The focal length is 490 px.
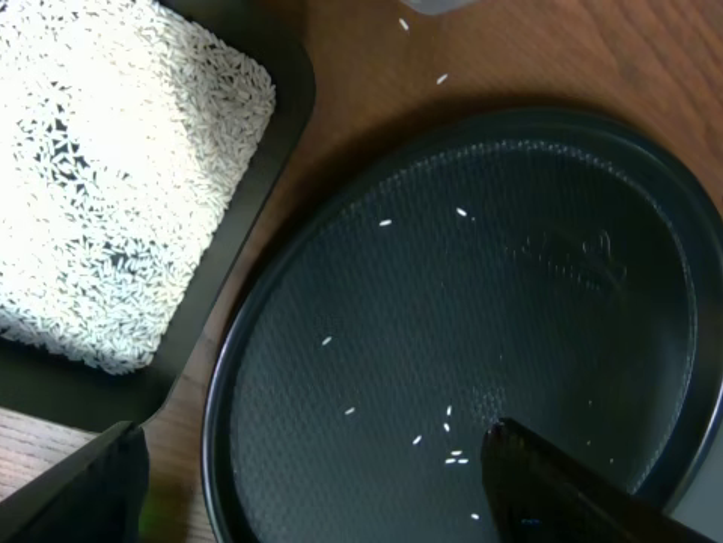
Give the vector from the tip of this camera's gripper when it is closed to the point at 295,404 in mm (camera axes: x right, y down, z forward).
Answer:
(-27, 40, 175)

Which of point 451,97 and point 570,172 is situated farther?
point 570,172

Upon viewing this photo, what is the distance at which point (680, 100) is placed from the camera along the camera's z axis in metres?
0.31

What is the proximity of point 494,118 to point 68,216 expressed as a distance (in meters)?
0.21

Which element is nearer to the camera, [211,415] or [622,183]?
[211,415]

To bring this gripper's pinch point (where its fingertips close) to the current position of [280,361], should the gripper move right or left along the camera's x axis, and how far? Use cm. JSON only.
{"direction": "left", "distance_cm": 3.4}

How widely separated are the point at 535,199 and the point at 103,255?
232mm

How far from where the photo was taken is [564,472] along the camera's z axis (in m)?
0.07

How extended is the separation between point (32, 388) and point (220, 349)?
8.4 cm

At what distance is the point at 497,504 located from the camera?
0.09 meters

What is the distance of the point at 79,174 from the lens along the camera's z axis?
20.4 centimetres

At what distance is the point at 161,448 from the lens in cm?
25.4

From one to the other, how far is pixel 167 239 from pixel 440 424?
19.7 cm

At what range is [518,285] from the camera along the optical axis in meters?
0.30

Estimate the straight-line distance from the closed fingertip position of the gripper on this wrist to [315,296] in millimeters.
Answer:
164

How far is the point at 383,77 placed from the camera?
0.24 m

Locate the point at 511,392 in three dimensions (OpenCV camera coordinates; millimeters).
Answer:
(94, 77, 321)

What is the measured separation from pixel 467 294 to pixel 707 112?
0.624ft

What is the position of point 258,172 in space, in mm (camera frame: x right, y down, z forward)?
(-49, -47, 228)

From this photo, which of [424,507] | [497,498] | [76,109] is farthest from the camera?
[424,507]

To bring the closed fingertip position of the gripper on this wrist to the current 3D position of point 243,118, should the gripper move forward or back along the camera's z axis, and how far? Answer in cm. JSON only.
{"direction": "forward", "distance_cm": 12.8}

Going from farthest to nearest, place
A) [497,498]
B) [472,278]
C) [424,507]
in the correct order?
[424,507] → [472,278] → [497,498]

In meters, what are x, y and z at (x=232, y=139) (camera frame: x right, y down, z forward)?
(-0.060, -0.061, 0.223)

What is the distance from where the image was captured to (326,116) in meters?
0.24

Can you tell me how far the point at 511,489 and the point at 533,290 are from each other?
0.23 m

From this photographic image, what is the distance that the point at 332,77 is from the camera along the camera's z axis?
23.6cm

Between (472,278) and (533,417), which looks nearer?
(472,278)
